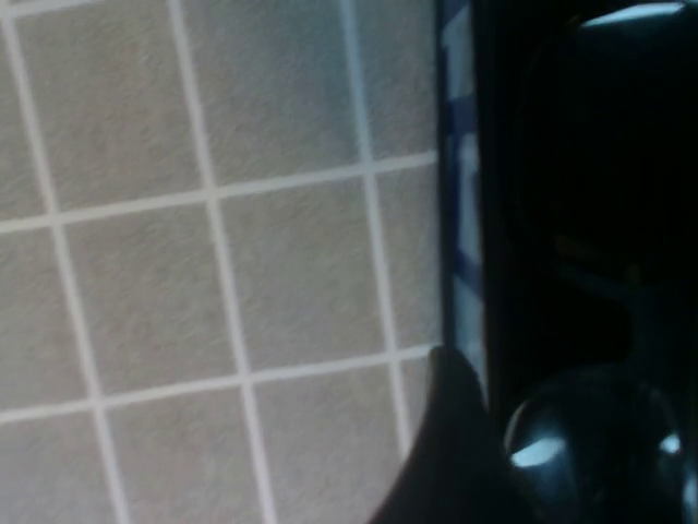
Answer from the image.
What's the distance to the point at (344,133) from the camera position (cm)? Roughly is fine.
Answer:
16 cm
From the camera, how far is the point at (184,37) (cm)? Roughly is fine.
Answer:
16 cm
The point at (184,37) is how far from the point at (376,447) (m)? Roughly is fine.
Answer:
0.11 m
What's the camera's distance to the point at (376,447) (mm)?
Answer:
176 mm
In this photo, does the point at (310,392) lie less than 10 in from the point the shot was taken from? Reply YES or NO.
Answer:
YES
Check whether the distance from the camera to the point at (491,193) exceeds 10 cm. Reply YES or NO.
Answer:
YES
